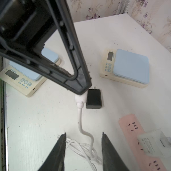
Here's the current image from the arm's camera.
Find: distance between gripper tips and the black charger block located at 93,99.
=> Distance from the fingertips to the black charger block located at 93,99: 19.2 centimetres.
